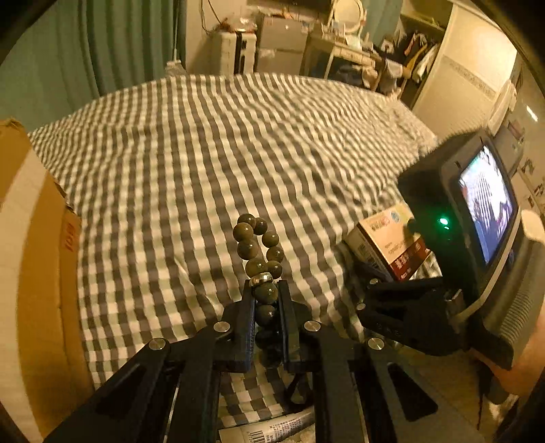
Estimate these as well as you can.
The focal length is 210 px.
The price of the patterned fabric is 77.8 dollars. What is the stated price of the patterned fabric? The stated price of the patterned fabric is 77.8 dollars.
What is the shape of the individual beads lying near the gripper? Round, like small spheres
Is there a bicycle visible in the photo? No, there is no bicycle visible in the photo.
Camera-to-spot at (118, 342) range (m)? No need to be exact. 0.12 meters
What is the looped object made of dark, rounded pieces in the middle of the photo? It is a beaded bracelet.
